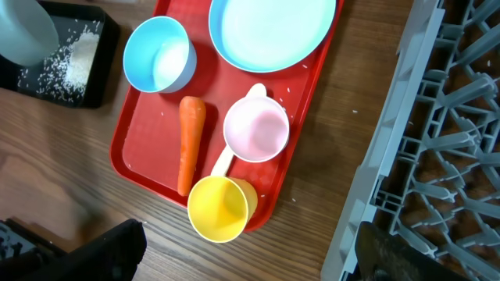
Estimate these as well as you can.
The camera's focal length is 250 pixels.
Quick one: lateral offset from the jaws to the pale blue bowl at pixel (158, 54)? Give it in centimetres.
15.4 centimetres to the left
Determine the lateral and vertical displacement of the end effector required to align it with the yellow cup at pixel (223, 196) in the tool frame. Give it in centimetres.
3.5 centimetres to the left / 14.6 centimetres down
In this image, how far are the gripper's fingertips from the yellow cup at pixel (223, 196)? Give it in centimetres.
approximately 26.3 centimetres
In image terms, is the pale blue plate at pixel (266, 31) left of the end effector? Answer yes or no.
no
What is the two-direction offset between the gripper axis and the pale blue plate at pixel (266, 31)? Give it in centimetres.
2.6 centimetres to the right / 6.2 centimetres up
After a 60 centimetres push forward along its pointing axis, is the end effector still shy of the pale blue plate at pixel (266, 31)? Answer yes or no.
no
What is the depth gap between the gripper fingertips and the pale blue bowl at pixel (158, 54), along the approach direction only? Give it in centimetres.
approximately 38.0 centimetres
